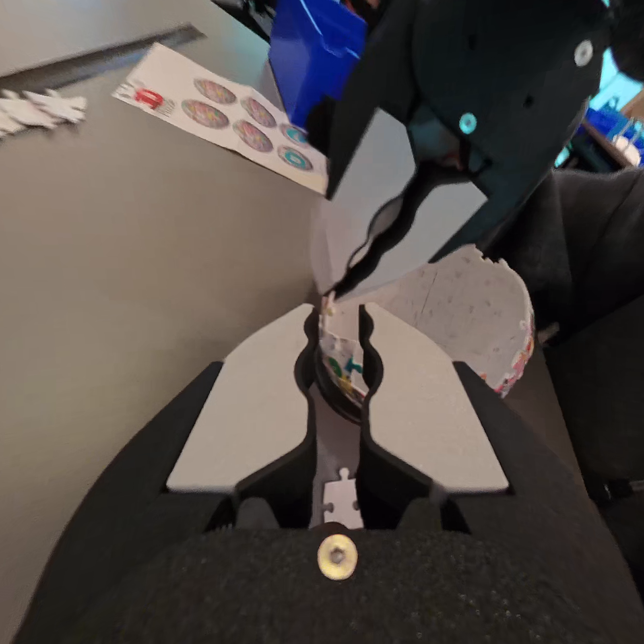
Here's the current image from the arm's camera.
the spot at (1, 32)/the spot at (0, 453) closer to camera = the spot at (0, 453)
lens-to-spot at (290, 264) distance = 290 millimetres
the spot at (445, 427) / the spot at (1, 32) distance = 435 millimetres
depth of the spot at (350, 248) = 161 millimetres
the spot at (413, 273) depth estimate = 240 millimetres
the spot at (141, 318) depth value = 203 millimetres
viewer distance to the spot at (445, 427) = 72 millimetres
